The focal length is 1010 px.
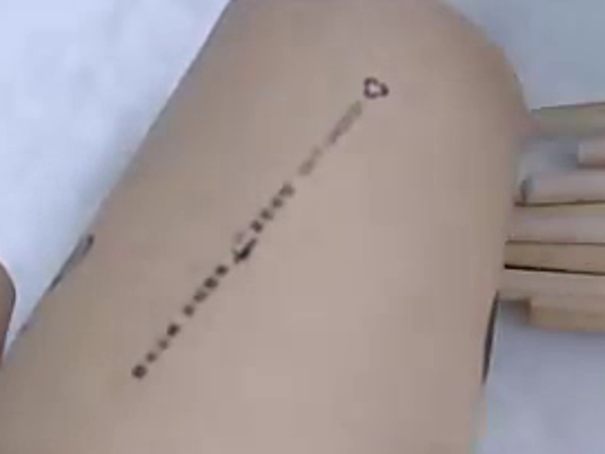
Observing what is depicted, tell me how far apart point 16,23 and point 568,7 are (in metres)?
0.101

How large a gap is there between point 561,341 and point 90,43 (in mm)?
101

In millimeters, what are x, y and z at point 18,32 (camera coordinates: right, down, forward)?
(-54, -37, 195)

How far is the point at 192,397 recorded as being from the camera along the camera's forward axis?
100mm

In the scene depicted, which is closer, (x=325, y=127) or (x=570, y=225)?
(x=325, y=127)

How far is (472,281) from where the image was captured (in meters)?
0.126

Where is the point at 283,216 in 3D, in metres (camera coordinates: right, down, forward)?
(-0.002, -0.001, 0.114)

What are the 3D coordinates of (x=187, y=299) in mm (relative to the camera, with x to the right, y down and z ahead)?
(-12, 8, 107)

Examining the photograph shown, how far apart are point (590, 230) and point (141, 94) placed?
83 mm

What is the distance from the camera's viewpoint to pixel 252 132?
0.397 ft

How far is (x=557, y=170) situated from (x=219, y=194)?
0.076 meters

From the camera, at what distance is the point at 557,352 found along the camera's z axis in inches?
6.34

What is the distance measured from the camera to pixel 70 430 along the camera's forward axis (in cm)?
9.9

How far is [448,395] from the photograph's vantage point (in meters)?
0.116

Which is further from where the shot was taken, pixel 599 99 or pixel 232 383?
pixel 599 99

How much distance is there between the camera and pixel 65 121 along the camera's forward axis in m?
0.187

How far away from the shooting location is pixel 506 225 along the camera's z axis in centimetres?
13.9

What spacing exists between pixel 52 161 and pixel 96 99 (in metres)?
0.014

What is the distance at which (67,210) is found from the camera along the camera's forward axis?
18.1cm

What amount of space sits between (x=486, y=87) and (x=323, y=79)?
25mm

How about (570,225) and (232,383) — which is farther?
(570,225)
